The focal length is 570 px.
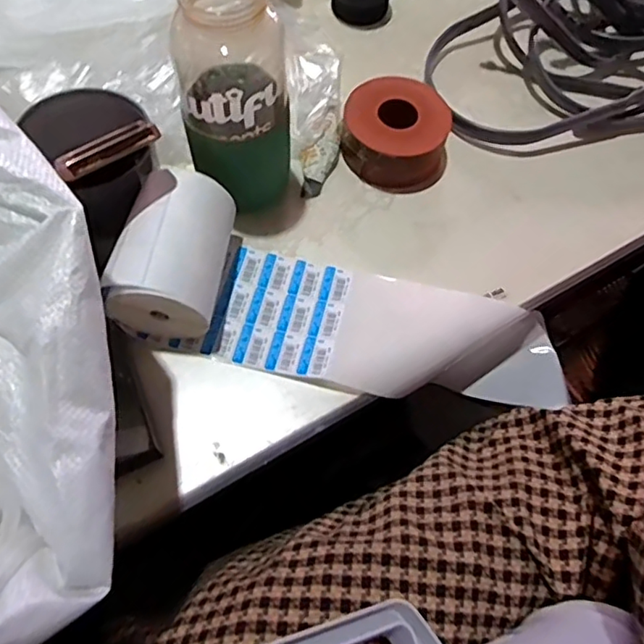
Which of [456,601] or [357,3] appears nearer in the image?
[456,601]

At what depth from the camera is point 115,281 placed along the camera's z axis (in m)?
0.396

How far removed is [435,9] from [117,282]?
0.506 metres

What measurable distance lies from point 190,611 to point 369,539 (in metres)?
0.122

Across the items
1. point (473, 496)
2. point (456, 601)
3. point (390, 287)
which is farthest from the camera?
point (390, 287)

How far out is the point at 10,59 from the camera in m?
0.540

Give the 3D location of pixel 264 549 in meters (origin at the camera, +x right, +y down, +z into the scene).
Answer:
(-0.044, 0.173, 0.436)

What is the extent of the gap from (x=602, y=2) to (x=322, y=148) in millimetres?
347

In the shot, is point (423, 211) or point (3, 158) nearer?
point (3, 158)

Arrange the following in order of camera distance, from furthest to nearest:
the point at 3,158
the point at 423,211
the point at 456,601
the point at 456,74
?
the point at 456,74 > the point at 423,211 > the point at 456,601 > the point at 3,158

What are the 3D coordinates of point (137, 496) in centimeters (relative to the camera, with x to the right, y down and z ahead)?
(-13.2, 12.5, 40.8)

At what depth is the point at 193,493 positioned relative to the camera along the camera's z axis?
1.341ft

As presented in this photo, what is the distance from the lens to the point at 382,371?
1.498 ft

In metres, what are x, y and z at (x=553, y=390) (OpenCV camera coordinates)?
(0.214, 0.063, 0.525)

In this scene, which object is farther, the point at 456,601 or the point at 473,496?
the point at 473,496

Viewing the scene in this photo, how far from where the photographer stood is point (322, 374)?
444 mm

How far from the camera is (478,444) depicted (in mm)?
472

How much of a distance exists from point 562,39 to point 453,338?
1.152 feet

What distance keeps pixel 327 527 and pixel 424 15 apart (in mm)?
569

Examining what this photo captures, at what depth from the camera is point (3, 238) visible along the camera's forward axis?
0.302 meters

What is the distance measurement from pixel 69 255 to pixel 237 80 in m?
0.179

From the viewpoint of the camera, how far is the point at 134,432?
0.403 meters

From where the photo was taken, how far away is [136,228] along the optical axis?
0.420 m
